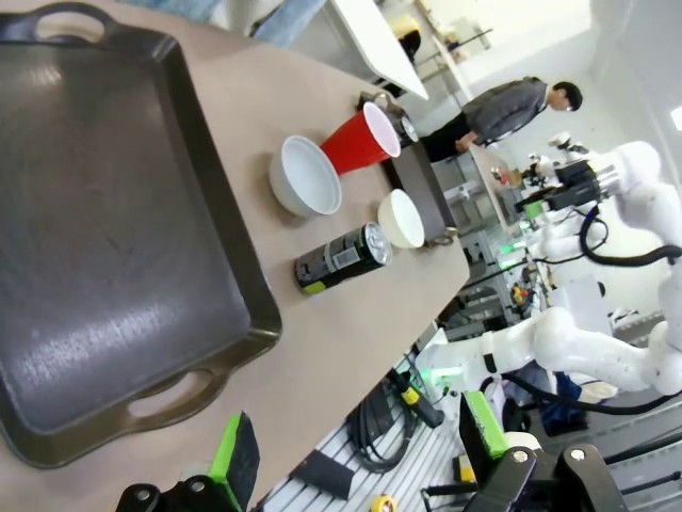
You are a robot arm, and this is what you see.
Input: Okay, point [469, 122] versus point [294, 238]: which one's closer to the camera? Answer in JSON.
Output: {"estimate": "point [294, 238]"}
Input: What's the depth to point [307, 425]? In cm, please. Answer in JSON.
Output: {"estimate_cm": 42.6}
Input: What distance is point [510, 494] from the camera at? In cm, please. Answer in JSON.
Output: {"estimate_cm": 7.1}
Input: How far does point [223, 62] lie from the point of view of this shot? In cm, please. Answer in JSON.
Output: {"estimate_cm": 50.2}
